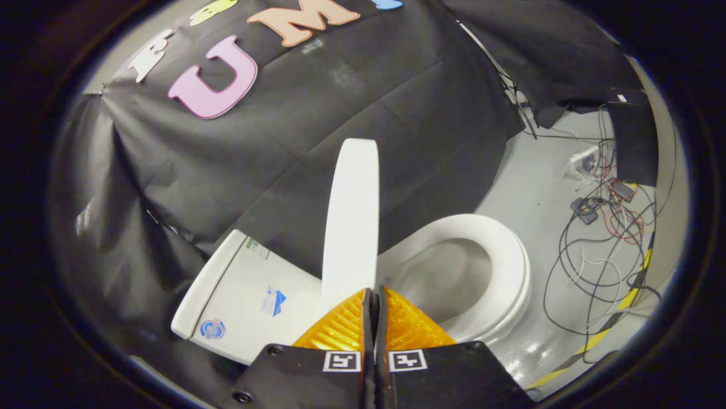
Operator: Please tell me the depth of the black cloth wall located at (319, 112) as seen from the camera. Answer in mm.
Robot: Around 591 millimeters
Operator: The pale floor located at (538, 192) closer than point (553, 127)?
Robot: Yes
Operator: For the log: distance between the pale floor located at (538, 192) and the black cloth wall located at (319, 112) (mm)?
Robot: Around 881 millimeters
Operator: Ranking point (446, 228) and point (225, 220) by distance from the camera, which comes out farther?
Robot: Point (225, 220)
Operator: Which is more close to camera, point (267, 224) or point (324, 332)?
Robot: Point (324, 332)
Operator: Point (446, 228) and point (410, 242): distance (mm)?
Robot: Around 88 millimeters
